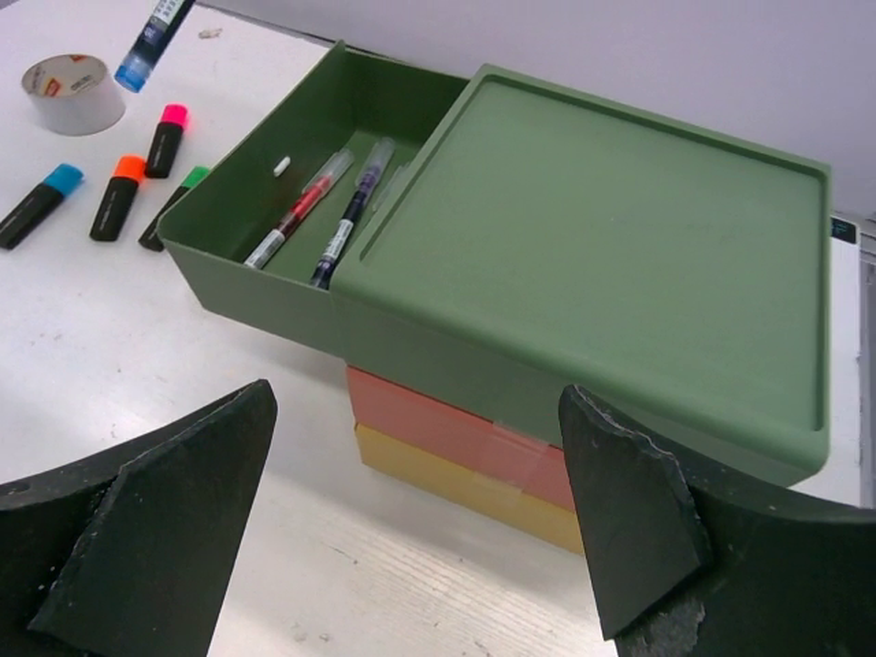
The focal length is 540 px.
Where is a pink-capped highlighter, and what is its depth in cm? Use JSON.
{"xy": [169, 133], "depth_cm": 57.0}
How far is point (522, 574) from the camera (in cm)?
36.9
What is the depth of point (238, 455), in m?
0.12
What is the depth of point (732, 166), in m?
0.28
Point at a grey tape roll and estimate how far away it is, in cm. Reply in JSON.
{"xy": [74, 95], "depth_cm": 54.8}
